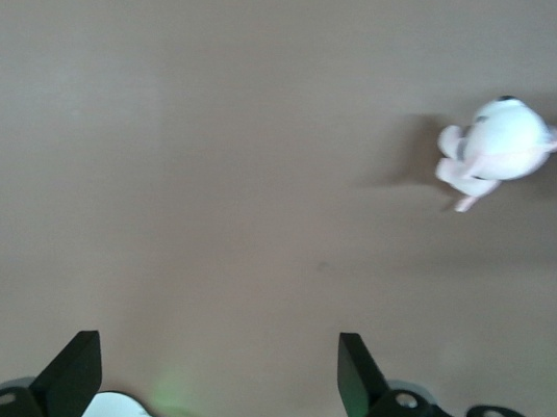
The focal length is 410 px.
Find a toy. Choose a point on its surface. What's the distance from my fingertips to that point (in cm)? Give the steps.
Where the fingertips would meet: pixel (219, 356), depth ≈ 16.4 cm
Toy: pixel (508, 141), depth ≈ 52.8 cm
Forward = object depth - fingertip depth = 52.8 - 16.4 = 36.4 cm
Right of the fingertips ≈ 35.9 cm
Down from the fingertips ≈ -14.4 cm
Distance = √(forward² + right² + down²) = √(36.4² + 35.9² + (-14.4)²) = 53.1 cm
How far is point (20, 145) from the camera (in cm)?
68.0
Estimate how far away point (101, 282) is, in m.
0.723
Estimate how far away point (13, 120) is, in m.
0.673
